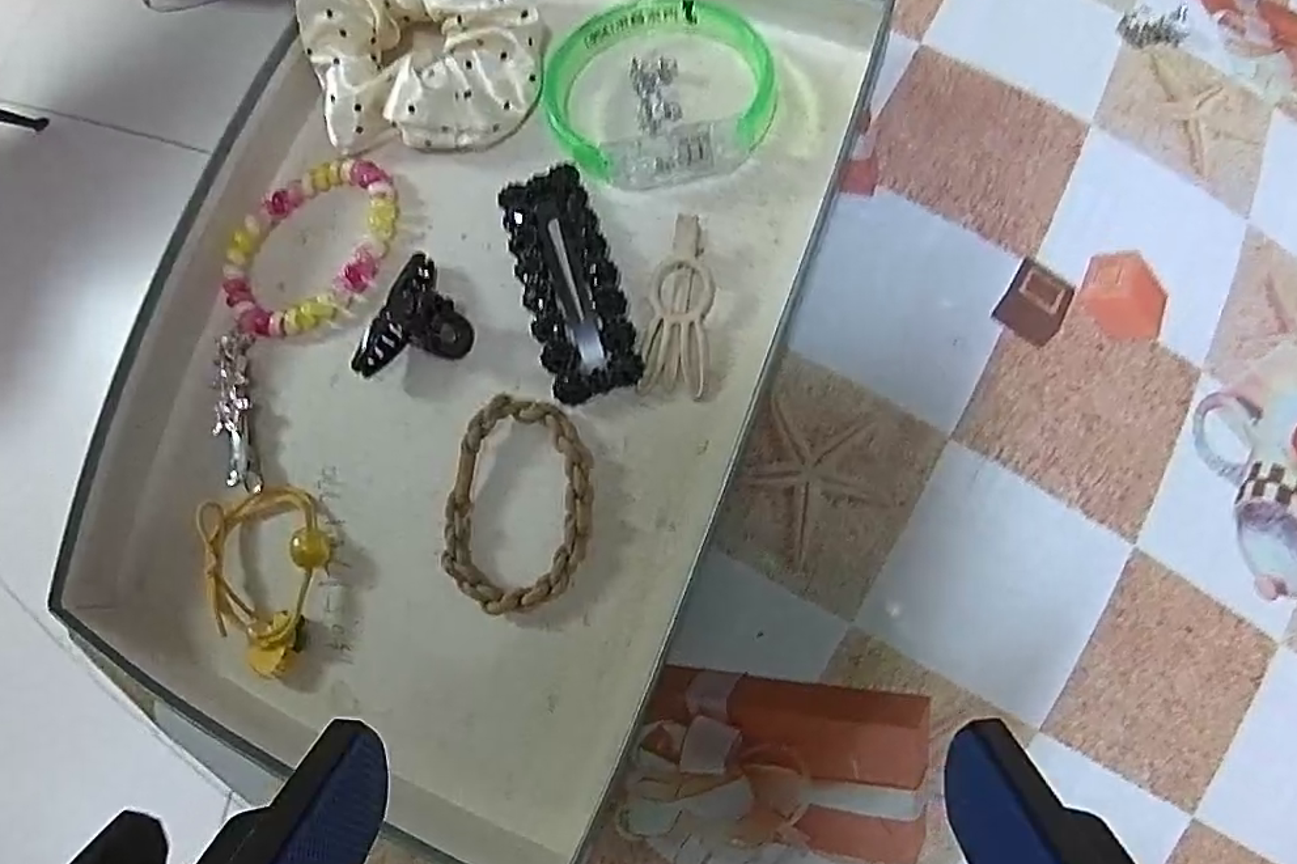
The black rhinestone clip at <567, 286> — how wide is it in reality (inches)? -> 1.2in
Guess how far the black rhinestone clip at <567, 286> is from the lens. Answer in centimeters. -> 23.4cm
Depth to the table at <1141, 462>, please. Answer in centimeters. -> 21.6cm
